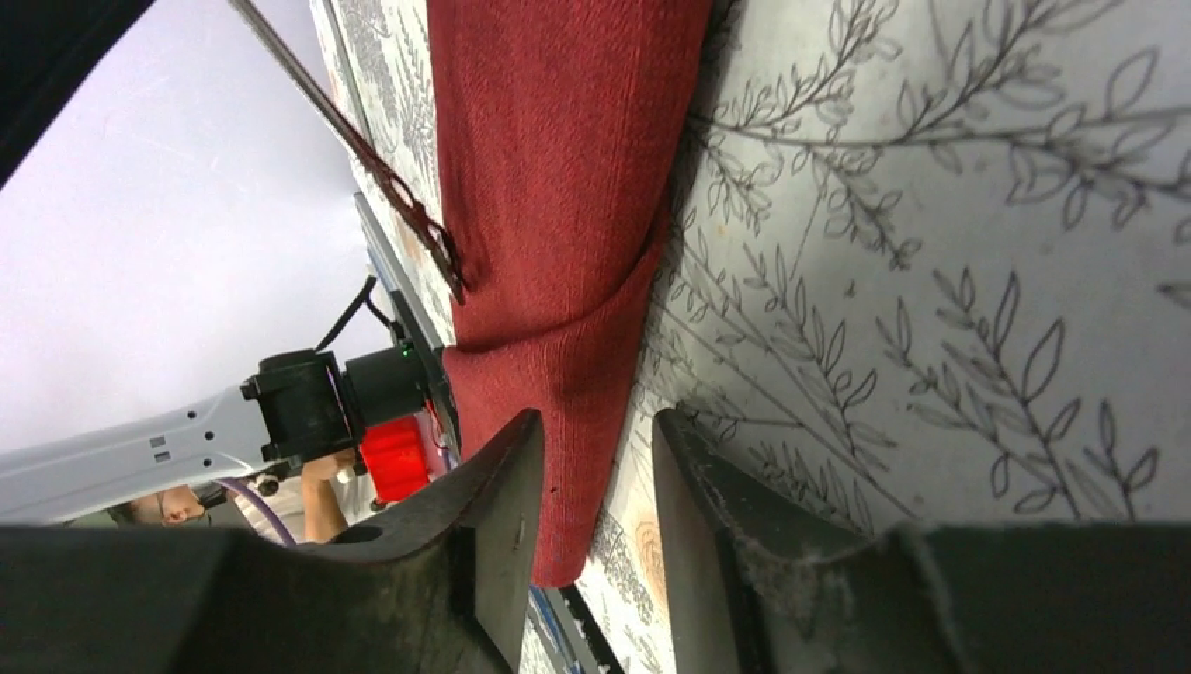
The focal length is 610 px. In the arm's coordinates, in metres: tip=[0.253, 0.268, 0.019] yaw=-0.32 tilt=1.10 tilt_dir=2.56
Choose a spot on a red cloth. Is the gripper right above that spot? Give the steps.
Red cloth: at (563, 73)
Spot straight below the gripper: (610, 414)
Offset right in the picture ≈ -0.001 m
Offset up in the picture ≈ 0.080 m
Picture right, in the arm's axes = (cos(yaw), sin(yaw)) = (cos(-0.32), sin(-0.32)) = (0.949, -0.315)
Picture up, in the arm's axes = (-sin(yaw), cos(yaw)) = (0.315, 0.949)
Move = offset right · picture right + offset up · picture up = -0.001 · (0.949, -0.315) + 0.080 · (0.315, 0.949) = (0.024, 0.076) m
Goal = tip + move = (0.253, 0.268) + (0.024, 0.076) = (0.277, 0.344) m
Length of the move = √(0.024² + 0.076²) = 0.080 m
Lined up (within 0.02 m)? 0.080 ≥ 0.02, so no
